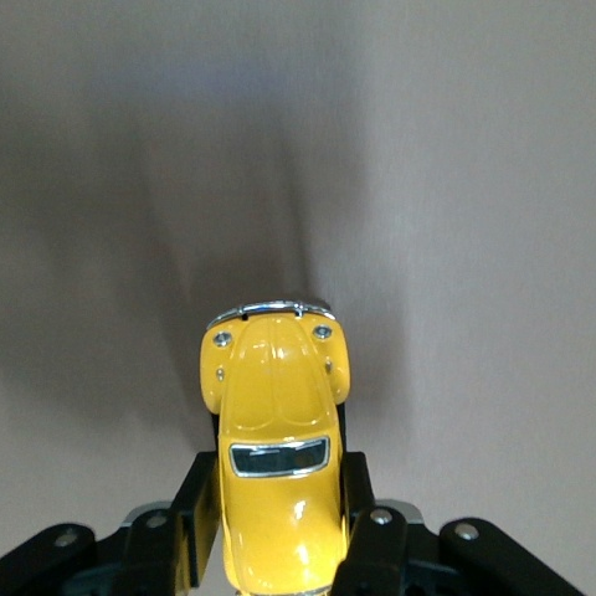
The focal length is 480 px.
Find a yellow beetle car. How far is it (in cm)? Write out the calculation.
Pixel: (273, 356)
Edge pixels: (218, 452), (341, 445)
Apparent span = √((341 − 218)² + (452 − 445)²) = 123 px
True span ≈ 3.4 cm
Depth = focal length × true span / apparent span = 480 × 3.4 / 123 = 13.3 cm
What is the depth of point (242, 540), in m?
0.133
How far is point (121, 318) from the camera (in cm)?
15.7
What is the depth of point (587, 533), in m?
0.190
